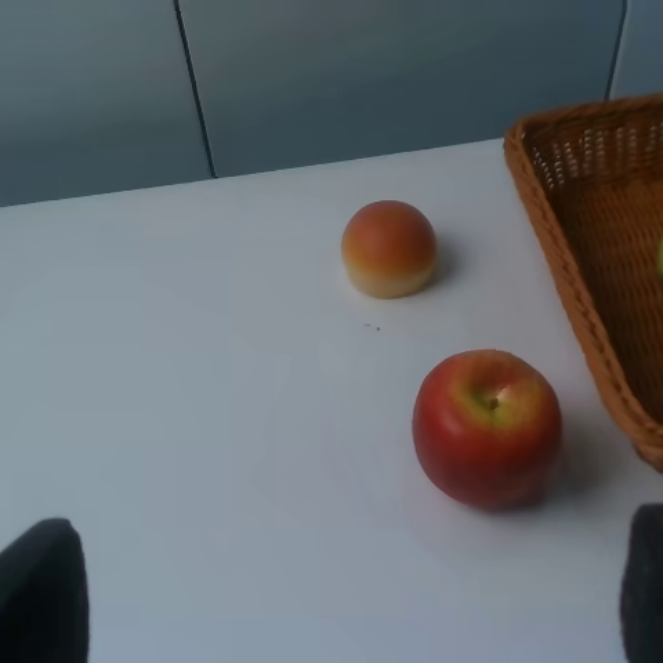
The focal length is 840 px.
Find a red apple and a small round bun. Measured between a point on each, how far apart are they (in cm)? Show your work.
Red apple: at (486, 431), depth ≈ 43.7 cm
Small round bun: at (388, 245), depth ≈ 56.6 cm
Offset across the image ≈ 11.7 cm
Depth offset = 56.6 − 43.7 = 12.9 cm
Total distance = √(offset across the image² + depth offset²) = √(11.7² + 12.9²) = 17.4 cm
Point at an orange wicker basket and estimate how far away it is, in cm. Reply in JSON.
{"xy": [605, 173], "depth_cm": 63.2}
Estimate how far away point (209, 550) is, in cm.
47.5
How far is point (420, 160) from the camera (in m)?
0.690
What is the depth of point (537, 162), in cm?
61.4
